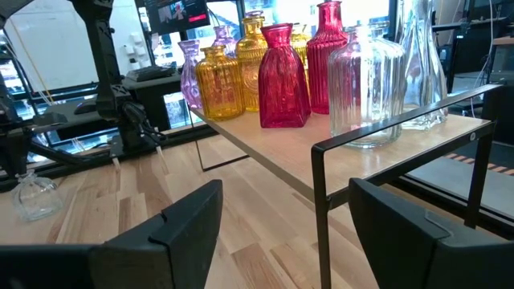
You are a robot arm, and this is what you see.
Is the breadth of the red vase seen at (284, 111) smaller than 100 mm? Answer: Yes.
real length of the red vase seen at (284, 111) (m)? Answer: Approximately 0.111 m.
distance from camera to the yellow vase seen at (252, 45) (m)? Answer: Approximately 0.354 m.
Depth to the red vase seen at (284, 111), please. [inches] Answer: Approximately 11.6 in.
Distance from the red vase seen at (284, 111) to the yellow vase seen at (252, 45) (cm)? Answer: Approximately 12.1 cm.
